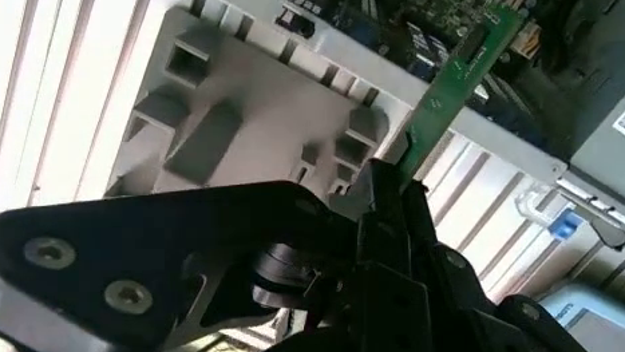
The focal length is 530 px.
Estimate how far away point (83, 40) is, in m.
0.440
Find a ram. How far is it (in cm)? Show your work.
Location: (463, 72)
Endpoints: (397, 162), (510, 7)
Size in the image = √((510 − 397)² + (162 − 7)²) = 192 px
Actual size ≈ 5.6 cm
Depth = focal length × actual size / size in the image = 530 × 5.6 / 192 = 15.5 cm
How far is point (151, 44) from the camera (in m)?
0.440
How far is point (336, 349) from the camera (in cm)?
8.6
